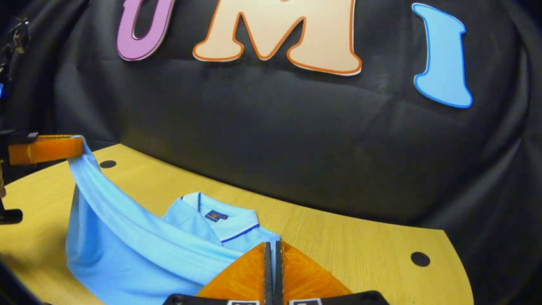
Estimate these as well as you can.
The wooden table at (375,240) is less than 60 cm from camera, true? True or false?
True
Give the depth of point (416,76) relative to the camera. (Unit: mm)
Approx. 327 mm
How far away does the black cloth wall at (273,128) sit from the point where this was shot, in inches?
Approx. 17.2 in
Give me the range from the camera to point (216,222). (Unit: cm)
Approx. 36.4 cm
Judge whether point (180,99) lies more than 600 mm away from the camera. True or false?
False
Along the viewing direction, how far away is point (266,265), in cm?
Approx. 10.0 cm
